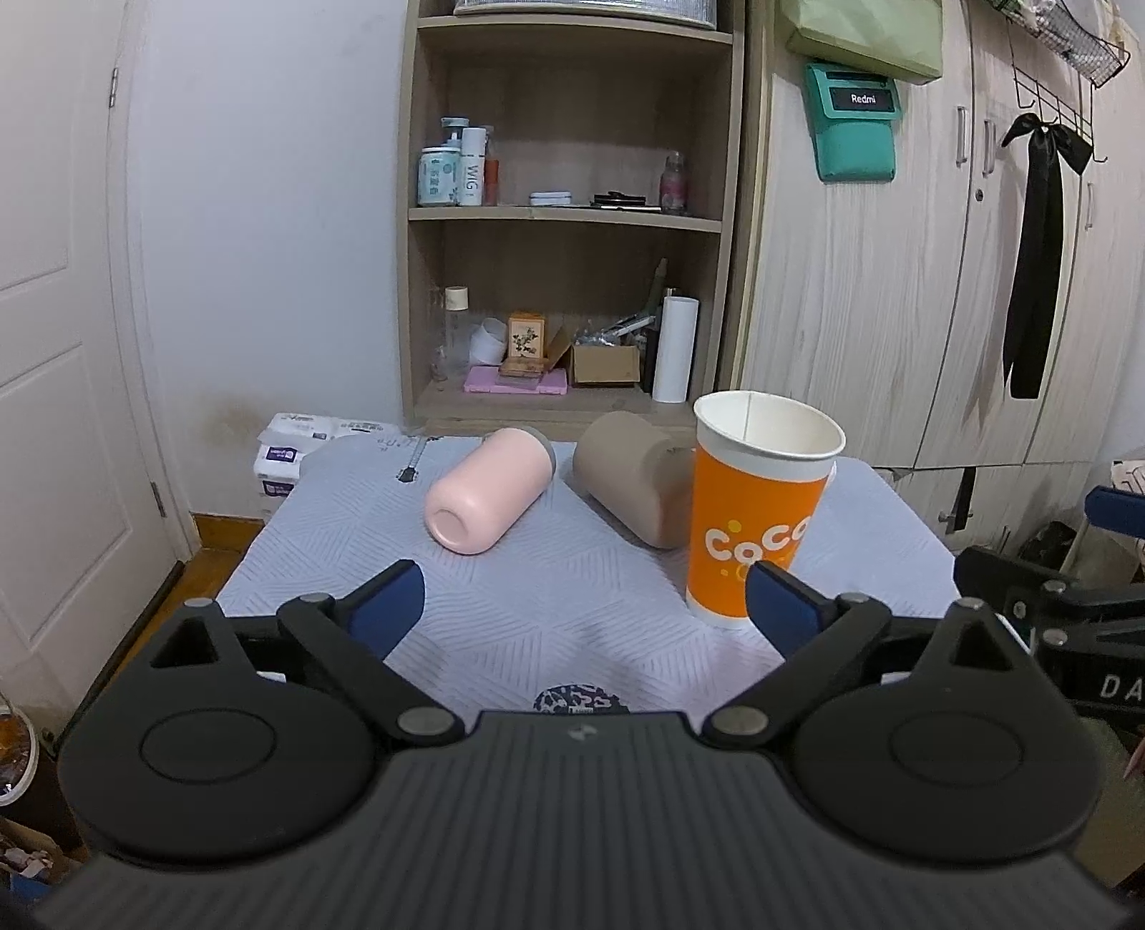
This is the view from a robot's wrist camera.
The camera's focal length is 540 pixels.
Input: I'd like the distance from the camera to the wardrobe. Tell me briefly.
Output: 0.694 m or so.
Input: I'd like the distance from the camera to the tan cup at <634, 479>. Tell me briefly.
Output: 0.380 m or so.
Input: I'd like the distance from the camera to the orange paper cup at <752, 508>. Tell me briefly.
Output: 0.272 m or so.
Input: I'd like the distance from the camera to the pink cup at <486, 493>. Tell me briefly.
Output: 0.363 m or so.
Input: I'd like the distance from the camera to the cloth-covered table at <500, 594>. Tell me briefly.
Output: 0.341 m or so.
Input: Looking at the pink cup at <486, 493>, how wide is it? Tell me briefly.
Output: I'd say 0.060 m.
Input: From the wardrobe at <930, 285>, how far is the tan cup at <634, 479>? Tell me briefly.
Output: They're about 0.669 m apart.
Input: What's the length of the vector from the orange paper cup at <752, 508> to the pink cup at <486, 493>? Tell me briefly.
Output: approx 0.180 m
